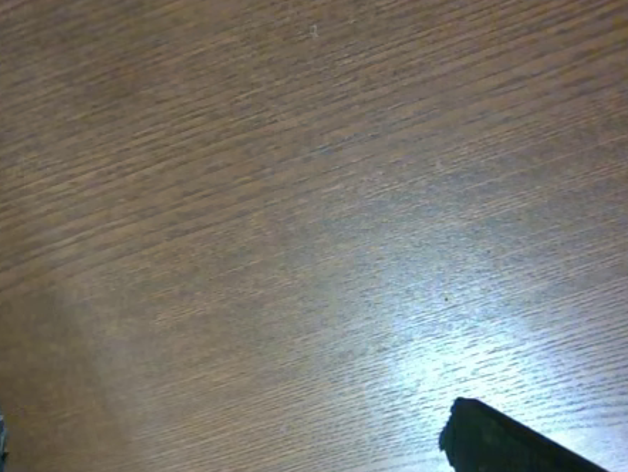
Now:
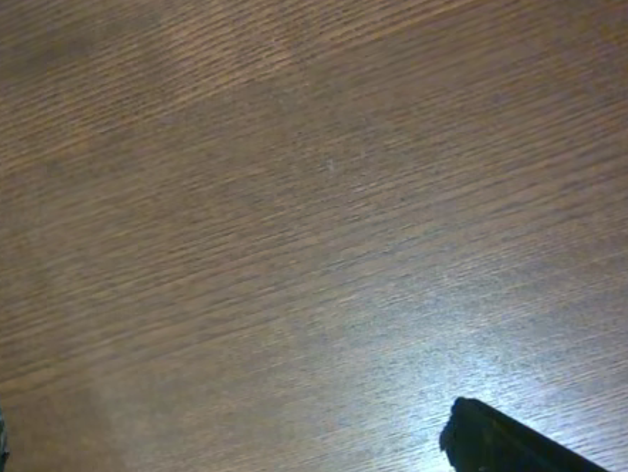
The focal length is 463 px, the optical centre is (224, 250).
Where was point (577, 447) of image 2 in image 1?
[562, 344]
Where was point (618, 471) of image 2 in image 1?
[601, 365]
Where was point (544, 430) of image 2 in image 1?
[532, 329]
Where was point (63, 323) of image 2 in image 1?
[18, 221]
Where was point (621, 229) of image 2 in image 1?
out of view
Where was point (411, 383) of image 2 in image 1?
[397, 280]
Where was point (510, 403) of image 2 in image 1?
[499, 299]
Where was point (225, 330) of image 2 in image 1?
[197, 225]
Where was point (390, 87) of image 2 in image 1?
out of view
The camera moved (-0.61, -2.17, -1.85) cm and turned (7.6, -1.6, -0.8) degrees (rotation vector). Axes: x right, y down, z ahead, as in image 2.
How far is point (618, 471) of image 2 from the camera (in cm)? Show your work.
In image 1: (601, 365)
Lens distortion: small
Without the rotation = (601, 365) rotated by (-7.6, 1.6, 0.8) degrees = (639, 442)
Parallax in y = 442 - 471 = -29 px
Pixels from centre = 442 - 250 = 192 px
Depth = (focal length · move down - pixels from centre · move ahead) / parallax = (463 · (-2.17) - 192 · (-1.85)) / (-29) = (-1004.71 - (-355.2)) / (-29) = -649.51 / (-29) = 22.4 cm
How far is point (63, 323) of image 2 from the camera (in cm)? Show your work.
In image 1: (18, 221)
Lens distortion: small
Without the rotation = (18, 221) rotated by (-7.6, 1.6, 0.8) degrees = (33, 280)
Parallax in y = 280 - 323 = -43 px
Pixels from centre = 280 - 250 = 30 px
Depth = (focal length · move down - pixels from centre · move ahead) / parallax = (463 · (-2.17) - 30 · (-1.85)) / (-43) = (-1004.71 - (-55.5)) / (-43) = -949.21 / (-43) = 22.1 cm
